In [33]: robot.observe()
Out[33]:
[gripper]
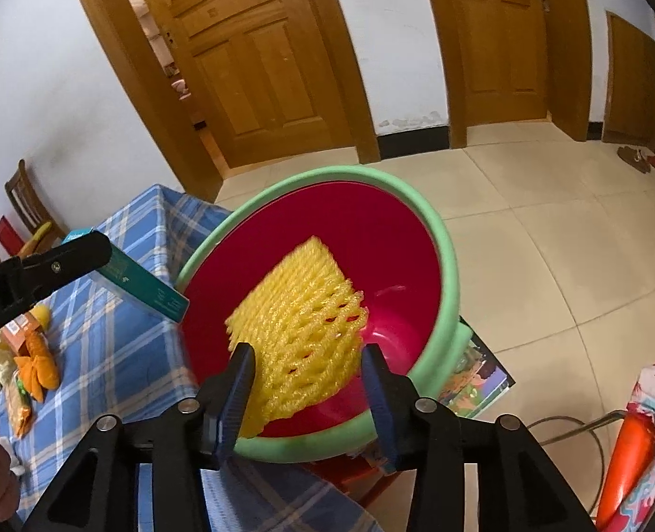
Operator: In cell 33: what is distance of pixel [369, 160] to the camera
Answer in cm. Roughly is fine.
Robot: 129 centimeters
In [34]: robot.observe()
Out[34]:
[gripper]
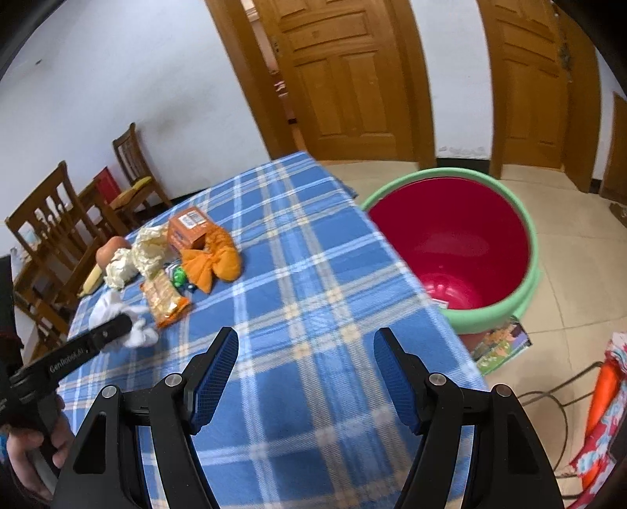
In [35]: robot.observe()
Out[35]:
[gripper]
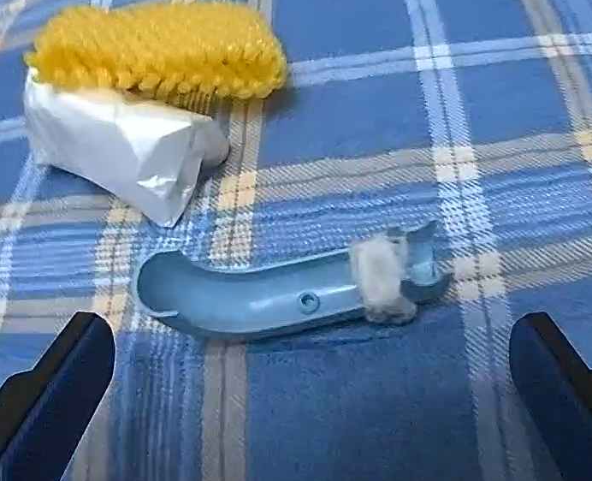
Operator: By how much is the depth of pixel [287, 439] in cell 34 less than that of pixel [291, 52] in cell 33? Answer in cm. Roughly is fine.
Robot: 95 centimeters
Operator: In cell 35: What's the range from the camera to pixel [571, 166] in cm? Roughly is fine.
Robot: 14 centimeters
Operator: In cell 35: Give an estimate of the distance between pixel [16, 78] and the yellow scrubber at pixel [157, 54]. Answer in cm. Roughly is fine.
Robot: 12 centimeters
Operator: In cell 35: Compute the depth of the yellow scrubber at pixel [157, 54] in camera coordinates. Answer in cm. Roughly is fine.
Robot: 15 centimeters
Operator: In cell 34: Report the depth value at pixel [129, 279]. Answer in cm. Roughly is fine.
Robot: 31 centimeters
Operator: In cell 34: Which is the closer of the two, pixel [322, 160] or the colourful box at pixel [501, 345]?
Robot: The colourful box at pixel [501, 345]
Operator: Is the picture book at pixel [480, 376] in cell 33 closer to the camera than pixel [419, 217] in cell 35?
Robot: No
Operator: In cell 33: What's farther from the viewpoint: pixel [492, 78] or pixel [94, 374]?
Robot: Pixel [492, 78]
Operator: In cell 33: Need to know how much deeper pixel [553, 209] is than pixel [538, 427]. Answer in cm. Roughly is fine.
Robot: 39 centimeters
